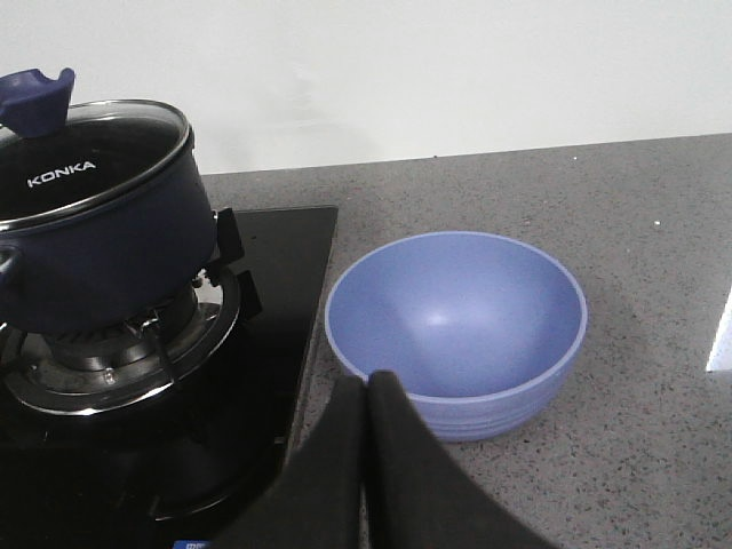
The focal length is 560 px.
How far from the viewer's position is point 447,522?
65mm

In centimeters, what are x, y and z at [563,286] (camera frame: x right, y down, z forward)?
(11.5, 1.4, 33.5)

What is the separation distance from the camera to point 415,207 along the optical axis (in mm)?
557

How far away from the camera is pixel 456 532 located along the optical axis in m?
0.06

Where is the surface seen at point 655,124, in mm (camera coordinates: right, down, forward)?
(311, -151, 615)

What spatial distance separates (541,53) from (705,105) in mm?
190

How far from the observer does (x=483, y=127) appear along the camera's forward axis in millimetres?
624

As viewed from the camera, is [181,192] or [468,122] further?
[468,122]

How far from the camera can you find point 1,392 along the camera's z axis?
1.320 ft

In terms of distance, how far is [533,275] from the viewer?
36.0 centimetres

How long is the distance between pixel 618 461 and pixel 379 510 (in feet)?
0.89

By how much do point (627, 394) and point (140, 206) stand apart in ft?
1.04

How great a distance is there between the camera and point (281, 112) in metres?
0.62

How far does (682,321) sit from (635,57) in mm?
314

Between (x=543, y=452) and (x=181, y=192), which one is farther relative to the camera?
(x=181, y=192)

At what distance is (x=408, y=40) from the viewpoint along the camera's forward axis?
57.1 centimetres

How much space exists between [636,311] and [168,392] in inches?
13.18

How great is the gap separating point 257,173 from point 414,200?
202 mm

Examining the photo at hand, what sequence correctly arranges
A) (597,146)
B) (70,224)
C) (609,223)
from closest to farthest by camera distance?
1. (70,224)
2. (609,223)
3. (597,146)

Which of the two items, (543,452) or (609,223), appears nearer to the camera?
(543,452)

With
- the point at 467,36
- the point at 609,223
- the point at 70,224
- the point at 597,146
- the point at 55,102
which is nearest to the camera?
the point at 70,224

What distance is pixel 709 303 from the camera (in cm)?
40.3

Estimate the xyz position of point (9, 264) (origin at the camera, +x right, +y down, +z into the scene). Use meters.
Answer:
(-0.198, 0.001, 0.311)
